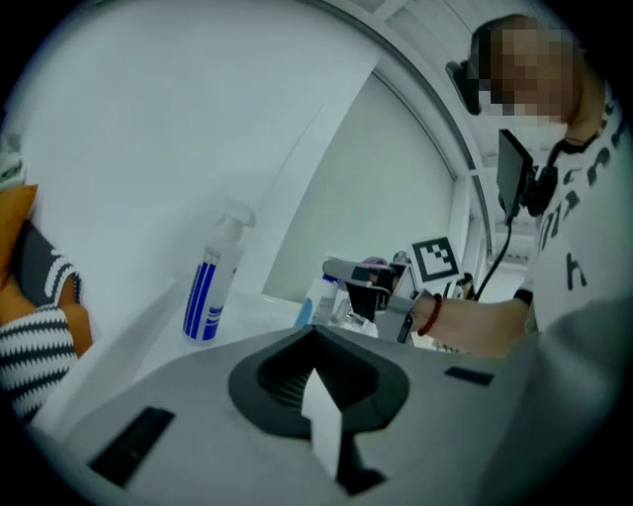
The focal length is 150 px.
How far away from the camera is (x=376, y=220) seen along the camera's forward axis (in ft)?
2.59

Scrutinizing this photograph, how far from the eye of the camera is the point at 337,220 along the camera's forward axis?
0.69 m

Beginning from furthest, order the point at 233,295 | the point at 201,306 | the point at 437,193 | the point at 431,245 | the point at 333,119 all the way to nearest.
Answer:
1. the point at 437,193
2. the point at 333,119
3. the point at 233,295
4. the point at 201,306
5. the point at 431,245

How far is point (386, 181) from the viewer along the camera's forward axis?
0.79m

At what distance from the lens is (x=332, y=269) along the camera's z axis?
0.746 ft

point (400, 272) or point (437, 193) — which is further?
point (437, 193)

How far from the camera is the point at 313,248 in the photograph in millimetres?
654

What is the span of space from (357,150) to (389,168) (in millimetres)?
258

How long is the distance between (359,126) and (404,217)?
63.2cm

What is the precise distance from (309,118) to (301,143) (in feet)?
0.39

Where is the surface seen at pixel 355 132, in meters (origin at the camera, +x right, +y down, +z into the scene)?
(0.224, -0.669, 0.673)

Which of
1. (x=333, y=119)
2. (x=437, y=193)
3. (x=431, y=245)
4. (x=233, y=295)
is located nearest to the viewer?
(x=431, y=245)

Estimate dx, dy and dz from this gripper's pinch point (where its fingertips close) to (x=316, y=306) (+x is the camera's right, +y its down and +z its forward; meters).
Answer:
(-0.006, 0.027, 0.109)

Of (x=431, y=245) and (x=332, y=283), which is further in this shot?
(x=332, y=283)

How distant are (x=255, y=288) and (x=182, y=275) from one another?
205 millimetres

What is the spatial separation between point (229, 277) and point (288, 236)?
40.7 cm

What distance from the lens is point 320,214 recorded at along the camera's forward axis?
649 millimetres

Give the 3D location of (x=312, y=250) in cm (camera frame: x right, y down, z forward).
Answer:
(-1.3, -1.6, 65.3)

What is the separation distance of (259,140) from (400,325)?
1.767 ft

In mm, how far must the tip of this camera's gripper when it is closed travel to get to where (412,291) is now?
117

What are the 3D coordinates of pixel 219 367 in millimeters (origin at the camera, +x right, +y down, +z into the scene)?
(-45, 54, 53)

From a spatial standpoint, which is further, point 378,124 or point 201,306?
point 378,124

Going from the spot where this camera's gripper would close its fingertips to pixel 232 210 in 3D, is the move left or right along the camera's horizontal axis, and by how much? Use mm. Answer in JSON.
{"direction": "left", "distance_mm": 134}

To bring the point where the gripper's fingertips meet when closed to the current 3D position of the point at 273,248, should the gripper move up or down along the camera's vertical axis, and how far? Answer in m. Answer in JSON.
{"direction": "up", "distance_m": 0.069}

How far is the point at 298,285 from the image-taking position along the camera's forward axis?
2.120 ft

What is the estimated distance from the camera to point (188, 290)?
30.5 centimetres

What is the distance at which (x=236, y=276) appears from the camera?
38.2 cm
